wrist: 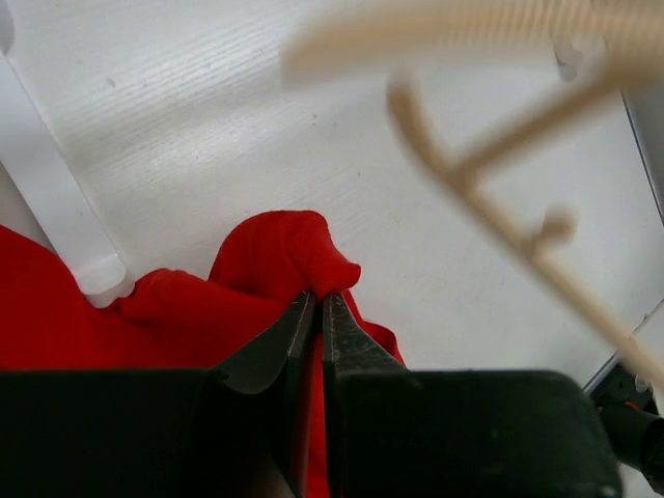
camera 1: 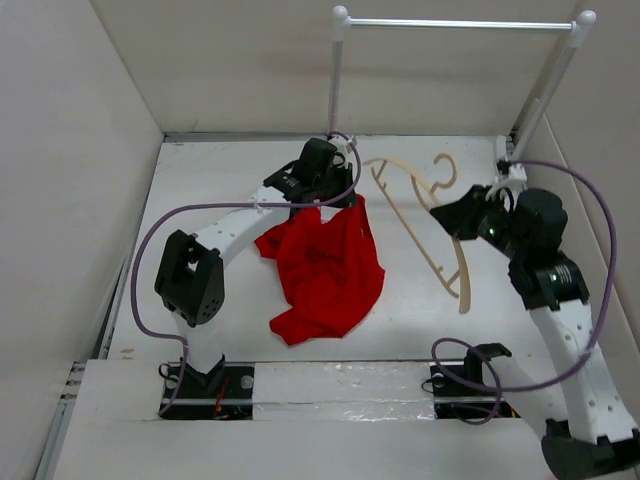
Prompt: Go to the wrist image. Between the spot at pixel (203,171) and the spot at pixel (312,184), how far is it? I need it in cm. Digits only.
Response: 8.4

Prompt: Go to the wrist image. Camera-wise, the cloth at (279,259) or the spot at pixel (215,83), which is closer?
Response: cloth at (279,259)

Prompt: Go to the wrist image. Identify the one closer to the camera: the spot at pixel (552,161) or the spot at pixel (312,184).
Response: spot at pixel (312,184)

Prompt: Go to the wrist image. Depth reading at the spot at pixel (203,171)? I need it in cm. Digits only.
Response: 29.2

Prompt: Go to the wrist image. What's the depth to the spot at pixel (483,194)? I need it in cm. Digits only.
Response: 40.2

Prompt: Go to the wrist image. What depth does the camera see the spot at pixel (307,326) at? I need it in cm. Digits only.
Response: 11.0

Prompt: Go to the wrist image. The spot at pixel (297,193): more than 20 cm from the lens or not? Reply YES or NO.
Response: YES.

